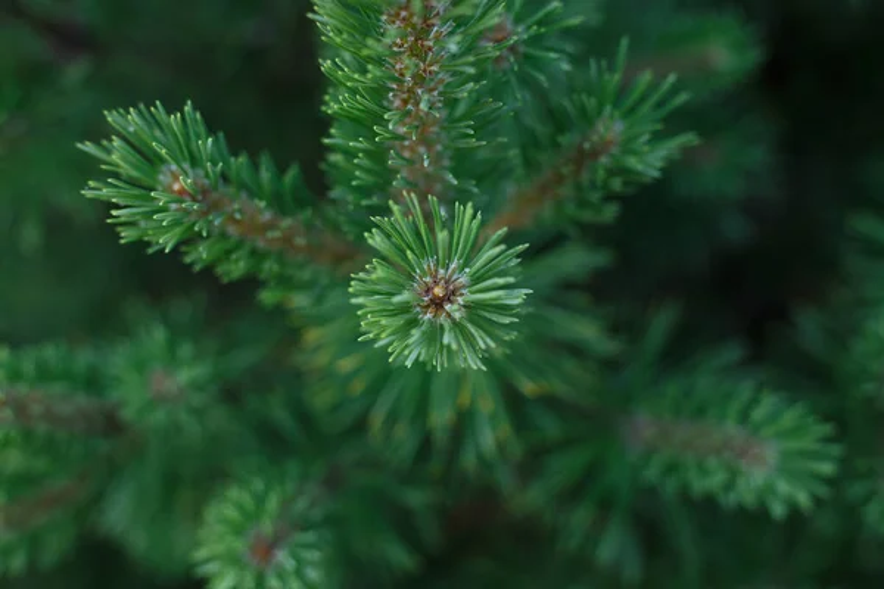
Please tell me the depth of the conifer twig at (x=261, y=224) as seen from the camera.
Looks like 53.6 cm.
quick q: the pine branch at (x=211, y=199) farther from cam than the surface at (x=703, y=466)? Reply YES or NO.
NO.
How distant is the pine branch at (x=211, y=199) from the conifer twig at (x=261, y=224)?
I get 2.7 cm.
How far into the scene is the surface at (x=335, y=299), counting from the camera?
I'd estimate 58.3 cm.
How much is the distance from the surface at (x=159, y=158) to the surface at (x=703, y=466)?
Approximately 29.4 cm.
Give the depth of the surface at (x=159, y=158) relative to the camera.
Somewhere near 51.3 cm.
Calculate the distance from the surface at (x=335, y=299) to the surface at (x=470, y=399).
I get 8.5 cm.
